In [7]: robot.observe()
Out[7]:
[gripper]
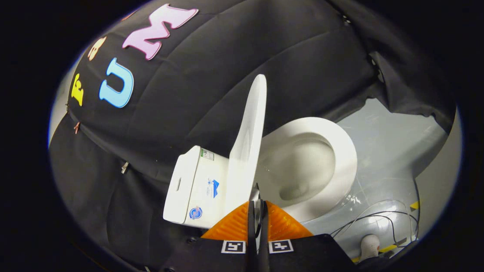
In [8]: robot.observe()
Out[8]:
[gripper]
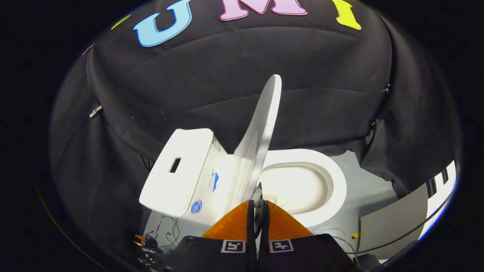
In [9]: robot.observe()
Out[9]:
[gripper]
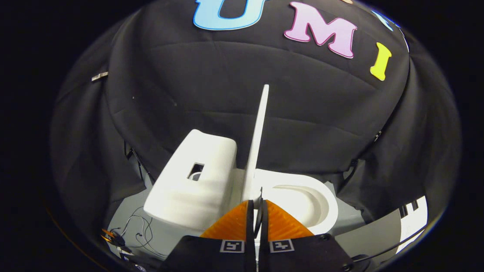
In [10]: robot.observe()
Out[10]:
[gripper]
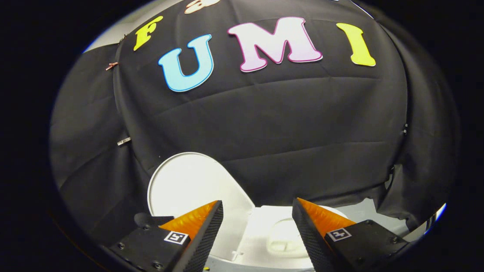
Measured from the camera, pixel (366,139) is 20.8 in away.
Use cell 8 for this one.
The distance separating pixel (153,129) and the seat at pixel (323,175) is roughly 38.8 in.
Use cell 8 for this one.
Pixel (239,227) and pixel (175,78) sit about 27.2 in from each other.
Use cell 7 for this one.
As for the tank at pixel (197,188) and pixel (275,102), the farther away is pixel (275,102).
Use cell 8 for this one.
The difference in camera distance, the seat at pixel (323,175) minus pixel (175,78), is -2.9 in.
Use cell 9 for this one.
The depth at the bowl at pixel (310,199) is 22.5 in.
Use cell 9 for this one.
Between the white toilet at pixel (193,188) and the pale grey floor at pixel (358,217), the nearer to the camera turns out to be the white toilet.
